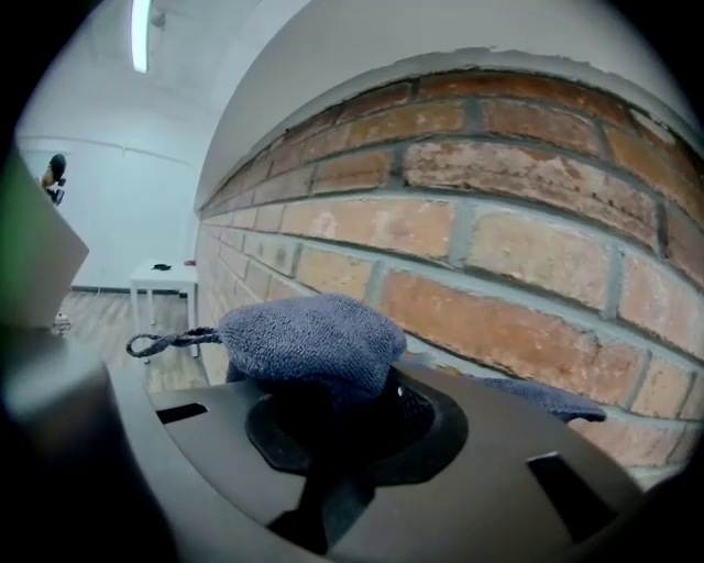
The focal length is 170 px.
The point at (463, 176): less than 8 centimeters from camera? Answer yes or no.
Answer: no
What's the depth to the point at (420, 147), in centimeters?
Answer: Its depth is about 12.0 centimeters.
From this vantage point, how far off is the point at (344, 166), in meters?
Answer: That's 0.169 meters.
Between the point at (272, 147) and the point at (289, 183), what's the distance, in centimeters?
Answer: Close to 19.9 centimeters.
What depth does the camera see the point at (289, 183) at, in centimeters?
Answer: 23.8 centimeters.
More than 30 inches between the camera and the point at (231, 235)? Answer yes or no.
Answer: no
